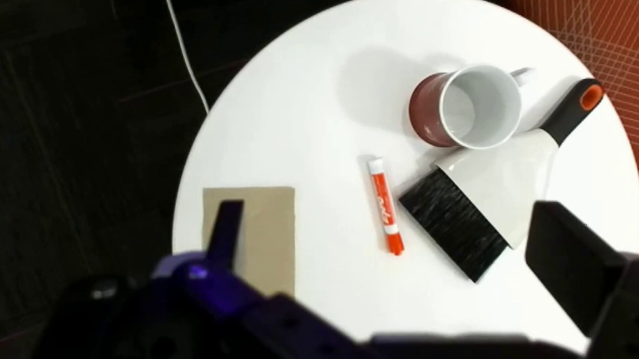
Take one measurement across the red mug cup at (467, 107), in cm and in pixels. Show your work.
Actual span ≈ 12.1 cm
Edge pixels: (409, 107), (522, 107)
Span in pixels = 522 − 409 = 113 px
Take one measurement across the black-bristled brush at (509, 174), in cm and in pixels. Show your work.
Actual span ≈ 28.1 cm
Edge pixels: (436, 242), (602, 90)
Span in pixels = √((602 − 436)² + (242 − 90)²) = 225 px
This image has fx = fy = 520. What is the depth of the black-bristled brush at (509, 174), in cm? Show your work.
Depth = focal length × actual span ÷ span in pixels = 520 × 28.1 ÷ 225 = 64.9 cm
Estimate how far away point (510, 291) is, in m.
0.67
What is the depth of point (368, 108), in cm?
62.8
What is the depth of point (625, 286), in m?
0.11
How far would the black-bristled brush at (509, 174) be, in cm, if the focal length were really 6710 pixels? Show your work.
Depth = focal length × actual span ÷ span in pixels = 6710 × 28.1 ÷ 225 = 838.0 cm
